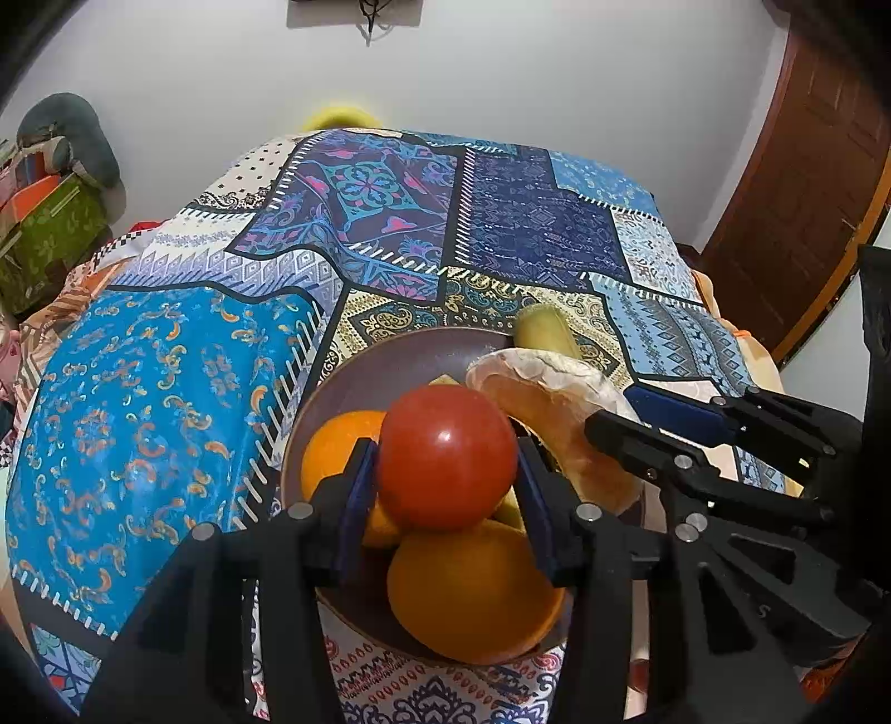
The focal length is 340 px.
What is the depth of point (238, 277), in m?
0.214
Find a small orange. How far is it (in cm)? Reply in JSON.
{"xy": [329, 448], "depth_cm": 12.9}
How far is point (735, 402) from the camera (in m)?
0.116
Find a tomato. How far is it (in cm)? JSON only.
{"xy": [446, 456], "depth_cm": 8.8}
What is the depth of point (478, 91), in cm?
90.2
